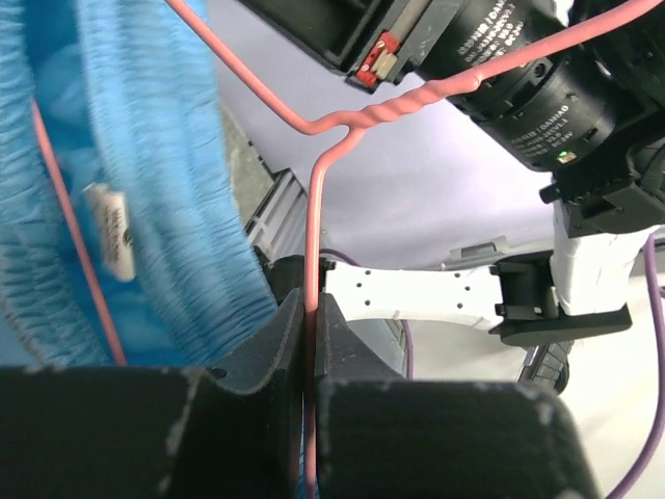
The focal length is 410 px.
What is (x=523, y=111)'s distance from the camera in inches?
7.39

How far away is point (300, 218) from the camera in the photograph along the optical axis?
73.3 centimetres

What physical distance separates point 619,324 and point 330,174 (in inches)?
18.87

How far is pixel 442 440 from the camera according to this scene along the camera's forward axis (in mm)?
31

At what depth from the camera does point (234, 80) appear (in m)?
0.638

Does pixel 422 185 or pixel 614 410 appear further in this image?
pixel 614 410

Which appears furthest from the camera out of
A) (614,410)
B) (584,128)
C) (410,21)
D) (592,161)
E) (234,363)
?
(614,410)

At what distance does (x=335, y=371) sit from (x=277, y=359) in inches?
0.55

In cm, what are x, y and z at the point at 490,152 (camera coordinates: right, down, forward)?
(24.7, -15.4, 62.6)

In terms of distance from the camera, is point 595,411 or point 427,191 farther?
point 595,411

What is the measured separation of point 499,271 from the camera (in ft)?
1.484

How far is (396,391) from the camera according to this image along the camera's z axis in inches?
1.32

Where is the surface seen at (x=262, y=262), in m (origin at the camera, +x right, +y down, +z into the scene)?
(-0.103, 0.015, 0.610)

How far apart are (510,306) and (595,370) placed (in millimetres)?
832

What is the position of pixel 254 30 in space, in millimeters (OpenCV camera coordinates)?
(-111, -319, 581)

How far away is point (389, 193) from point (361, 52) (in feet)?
1.879

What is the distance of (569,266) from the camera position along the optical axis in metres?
0.345

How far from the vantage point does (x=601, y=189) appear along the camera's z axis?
0.707ft

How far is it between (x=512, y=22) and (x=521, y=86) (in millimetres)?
28

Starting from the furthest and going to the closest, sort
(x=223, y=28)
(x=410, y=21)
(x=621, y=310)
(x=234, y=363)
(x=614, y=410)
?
(x=614, y=410) > (x=223, y=28) > (x=621, y=310) > (x=410, y=21) > (x=234, y=363)

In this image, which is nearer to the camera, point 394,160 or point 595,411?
point 394,160

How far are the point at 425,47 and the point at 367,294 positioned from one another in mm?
316

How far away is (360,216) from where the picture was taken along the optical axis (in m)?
0.767
